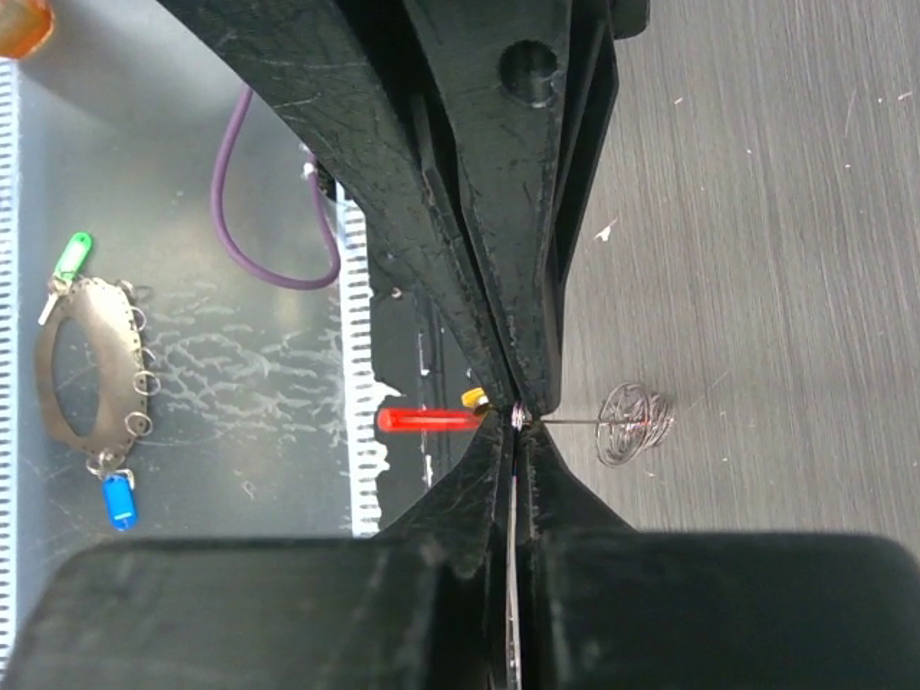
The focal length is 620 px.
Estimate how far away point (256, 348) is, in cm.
54.1
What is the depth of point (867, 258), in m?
0.46
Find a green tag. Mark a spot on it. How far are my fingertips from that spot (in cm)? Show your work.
Where the fingertips would meet: pixel (516, 428), depth: about 14.9 cm
Green tag: pixel (76, 250), depth: about 58.0 cm
Ahead = object depth - fingertip depth = 58.0 - 14.9 = 43.1 cm
Right of the fingertips: about -42.3 cm
Down from the fingertips: about -11.4 cm
Distance = sqrt(ahead^2 + right^2 + down^2) = sqrt(43.1^2 + (-42.3)^2 + (-11.4)^2) = 61.5 cm
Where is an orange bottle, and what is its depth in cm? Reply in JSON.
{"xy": [0, 36], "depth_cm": 57.8}
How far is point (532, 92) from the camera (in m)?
0.08
